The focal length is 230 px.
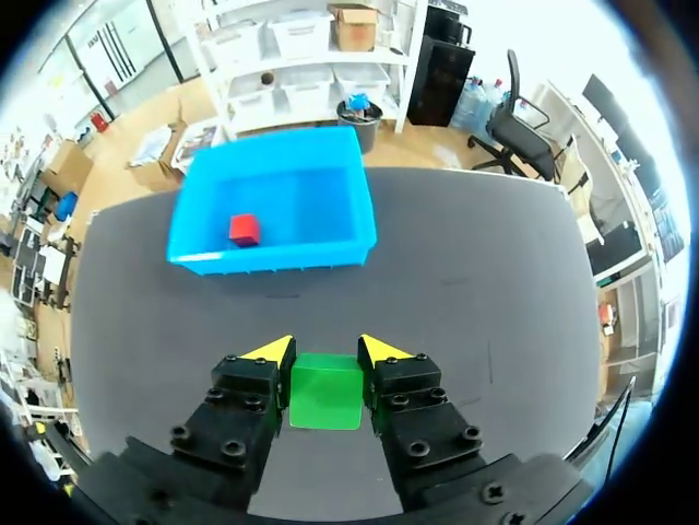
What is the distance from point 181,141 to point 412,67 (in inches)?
58.56

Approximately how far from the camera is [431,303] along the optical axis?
25.4 cm

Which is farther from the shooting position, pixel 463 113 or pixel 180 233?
pixel 463 113

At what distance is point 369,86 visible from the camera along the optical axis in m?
1.05

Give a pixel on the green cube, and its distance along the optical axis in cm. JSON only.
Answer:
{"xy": [324, 392], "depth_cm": 8.6}

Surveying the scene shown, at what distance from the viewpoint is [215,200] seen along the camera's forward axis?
0.31 meters

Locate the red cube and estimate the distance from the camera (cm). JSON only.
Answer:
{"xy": [244, 229], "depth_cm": 25.7}

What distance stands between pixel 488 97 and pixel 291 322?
183.0 cm

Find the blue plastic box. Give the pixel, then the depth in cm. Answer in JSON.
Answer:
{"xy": [272, 259], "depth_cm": 22.9}

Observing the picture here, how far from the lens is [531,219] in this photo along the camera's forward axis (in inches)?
11.65

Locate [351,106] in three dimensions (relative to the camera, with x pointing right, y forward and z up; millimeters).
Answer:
(79, 1071, 809)

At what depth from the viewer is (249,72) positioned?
83.6 cm

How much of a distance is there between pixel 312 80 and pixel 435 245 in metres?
1.26

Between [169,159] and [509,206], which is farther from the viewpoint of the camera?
[169,159]

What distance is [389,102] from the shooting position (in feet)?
4.05

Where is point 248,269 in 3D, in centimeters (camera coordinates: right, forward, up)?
(-10.3, 25.7, -1.7)

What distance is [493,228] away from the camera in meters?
0.29

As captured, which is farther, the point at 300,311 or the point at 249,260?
the point at 300,311

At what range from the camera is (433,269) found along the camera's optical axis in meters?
0.27

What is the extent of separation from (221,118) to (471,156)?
1660 millimetres
